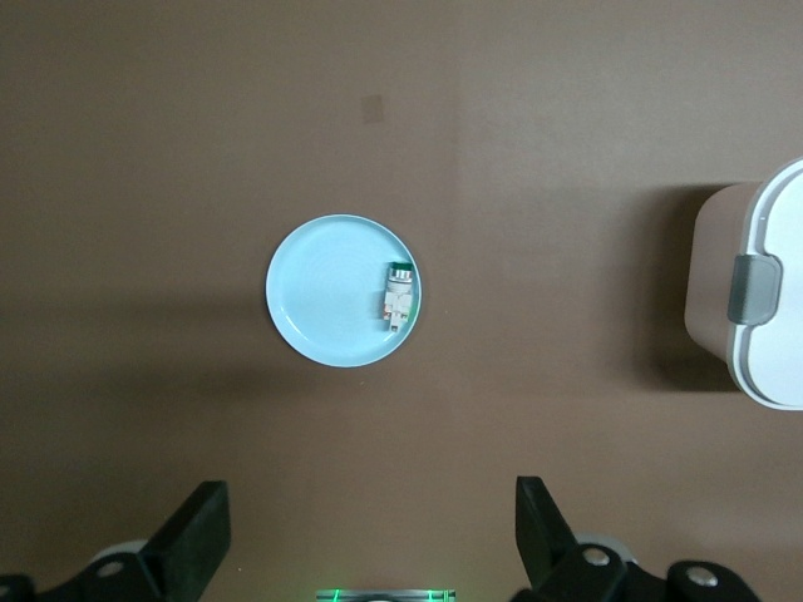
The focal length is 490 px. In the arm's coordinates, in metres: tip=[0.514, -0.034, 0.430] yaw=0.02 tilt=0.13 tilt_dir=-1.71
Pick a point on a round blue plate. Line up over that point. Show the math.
Round blue plate: pixel (328, 272)
Spot straight below the gripper: (403, 285)
Gap right in the picture ≈ -0.092 m
Gap up in the picture ≈ 0.013 m
Picture right, in the arm's axes = (cos(yaw), sin(yaw)) = (cos(0.02), sin(0.02)) = (1.000, 0.020)
Picture up, in the arm's axes = (-sin(yaw), cos(yaw)) = (-0.020, 1.000)
Move = gap right × picture right + gap up × picture up = -0.092 × (1.000, 0.020) + 0.013 × (-0.020, 1.000) = (-0.092, 0.011) m
Goal = tip + move = (0.514, -0.034) + (-0.092, 0.011) = (0.422, -0.023) m
Length of the move = √((-0.092)² + 0.011²) = 0.093 m
Lined up to begin with (within 0.02 m)? 0.093 ≥ 0.02, so no
